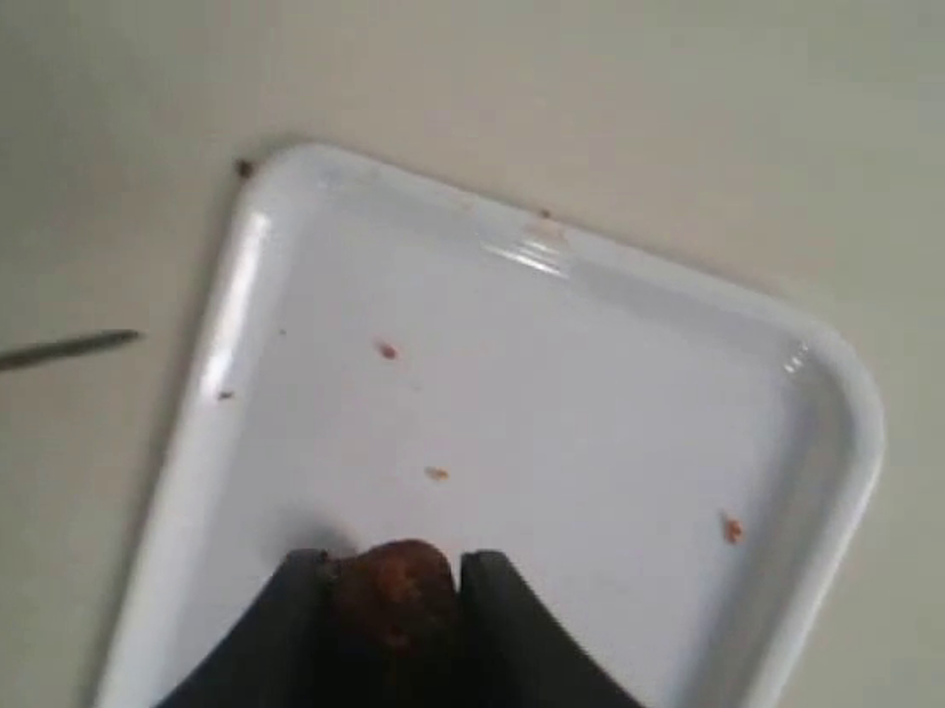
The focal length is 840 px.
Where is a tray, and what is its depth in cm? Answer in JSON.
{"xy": [433, 360], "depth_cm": 25.2}
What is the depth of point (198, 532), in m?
0.299
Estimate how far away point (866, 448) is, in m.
0.201
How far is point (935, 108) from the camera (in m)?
0.196
